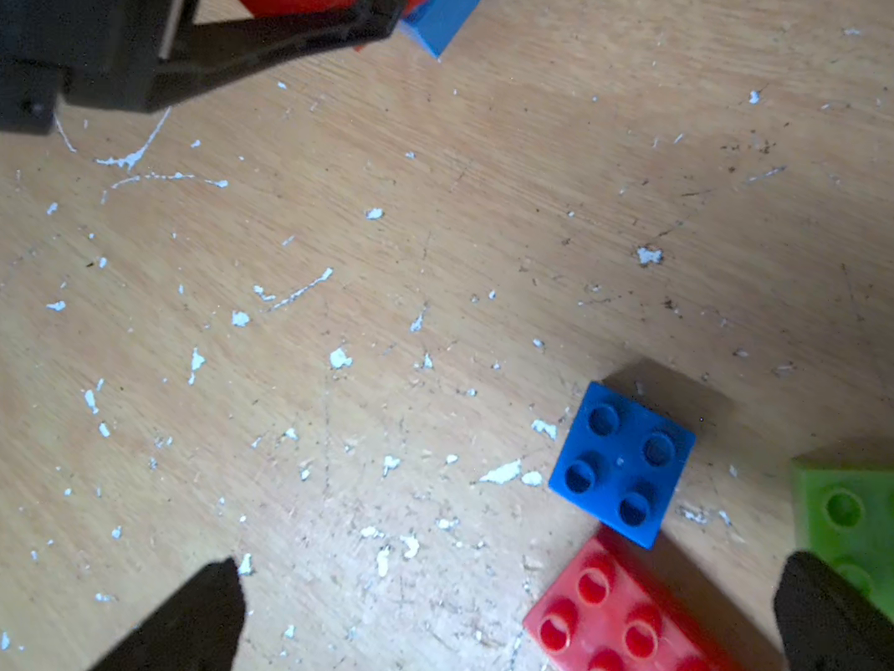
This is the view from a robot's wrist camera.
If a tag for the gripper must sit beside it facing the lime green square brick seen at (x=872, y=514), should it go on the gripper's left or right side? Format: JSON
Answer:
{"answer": "right"}
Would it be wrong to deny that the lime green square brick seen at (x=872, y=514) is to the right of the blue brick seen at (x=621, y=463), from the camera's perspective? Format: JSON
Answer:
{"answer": "yes"}
